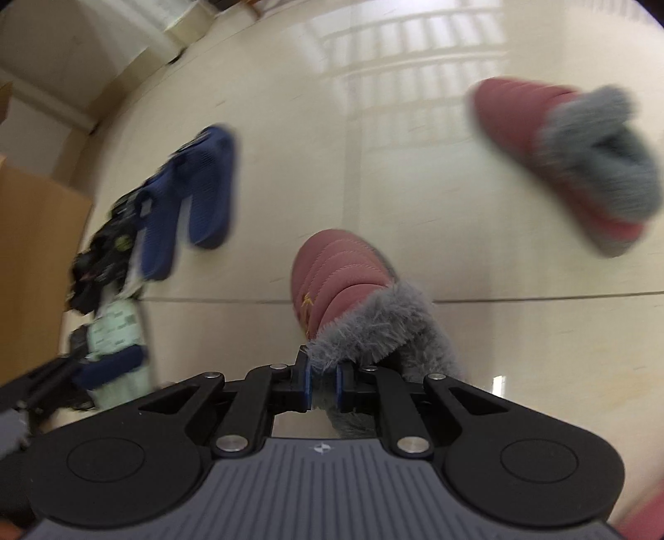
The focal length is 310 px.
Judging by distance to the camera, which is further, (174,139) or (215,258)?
(174,139)

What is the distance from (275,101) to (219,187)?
154mm

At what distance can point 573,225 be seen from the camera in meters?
0.186

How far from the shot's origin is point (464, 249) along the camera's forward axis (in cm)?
22.6

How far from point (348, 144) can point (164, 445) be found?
30.9cm

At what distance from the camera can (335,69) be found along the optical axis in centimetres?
34.3

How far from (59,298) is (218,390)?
802 mm

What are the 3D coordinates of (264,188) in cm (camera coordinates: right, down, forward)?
(-6.5, -10.0, 33.7)

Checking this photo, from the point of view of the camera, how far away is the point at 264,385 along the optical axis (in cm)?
8.1

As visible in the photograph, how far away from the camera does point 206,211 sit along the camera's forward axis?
340 mm

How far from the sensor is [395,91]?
29.3 cm

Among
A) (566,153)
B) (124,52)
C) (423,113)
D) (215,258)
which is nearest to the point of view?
(566,153)

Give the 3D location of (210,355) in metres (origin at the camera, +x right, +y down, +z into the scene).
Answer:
(-0.123, 0.087, 0.316)

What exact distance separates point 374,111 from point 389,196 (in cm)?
11.1

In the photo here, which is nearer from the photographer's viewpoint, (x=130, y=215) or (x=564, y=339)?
(x=564, y=339)

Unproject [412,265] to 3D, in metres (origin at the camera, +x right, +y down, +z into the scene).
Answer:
(0.073, -0.009, 0.243)

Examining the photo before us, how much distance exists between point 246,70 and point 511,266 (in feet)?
1.667

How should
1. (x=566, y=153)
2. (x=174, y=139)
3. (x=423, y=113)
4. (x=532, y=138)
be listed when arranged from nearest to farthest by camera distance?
(x=566, y=153)
(x=532, y=138)
(x=423, y=113)
(x=174, y=139)

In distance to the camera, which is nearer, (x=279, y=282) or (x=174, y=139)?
(x=279, y=282)

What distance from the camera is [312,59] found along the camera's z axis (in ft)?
1.215

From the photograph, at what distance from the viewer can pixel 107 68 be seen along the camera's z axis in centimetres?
68.4

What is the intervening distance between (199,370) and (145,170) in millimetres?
422

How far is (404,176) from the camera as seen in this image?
0.869 feet
